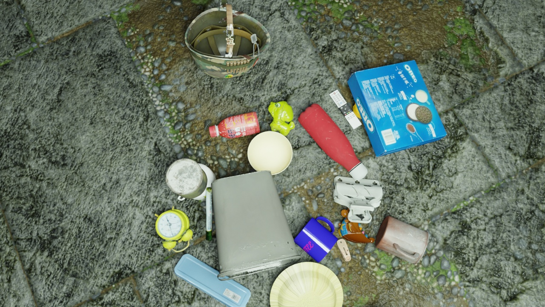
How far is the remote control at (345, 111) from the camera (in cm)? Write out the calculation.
Opposite edges: (333, 91), (358, 127)
Actual span parallel to the image plane ≈ 12.4 cm
Apparent span = sqrt((358 - 333)^2 + (127 - 91)^2) = 44 px
Focal length ≈ 390 px
Depth = focal length * actual span / apparent span = 390 * 12.4 / 44 = 109.9 cm
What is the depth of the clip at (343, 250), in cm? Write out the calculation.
Opposite edges: (339, 239), (348, 261)
Actual span parallel to the image plane ≈ 6.2 cm
Apparent span = sqrt((348 - 339)^2 + (261 - 239)^2) = 24 px
Depth = focal length * actual span / apparent span = 390 * 6.2 / 24 = 100.8 cm
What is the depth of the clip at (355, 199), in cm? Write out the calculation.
Opposite edges: (333, 195), (382, 195)
Actual span parallel to the image plane ≈ 12.9 cm
Apparent span = 382 - 333 = 49 px
Depth = focal length * actual span / apparent span = 390 * 12.9 / 49 = 102.7 cm
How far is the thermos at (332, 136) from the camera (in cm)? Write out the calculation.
Opposite edges: (305, 108), (363, 177)
Actual span parallel to the image plane ≈ 24.4 cm
Apparent span = sqrt((363 - 305)^2 + (177 - 108)^2) = 90 px
Depth = focal length * actual span / apparent span = 390 * 24.4 / 90 = 105.7 cm
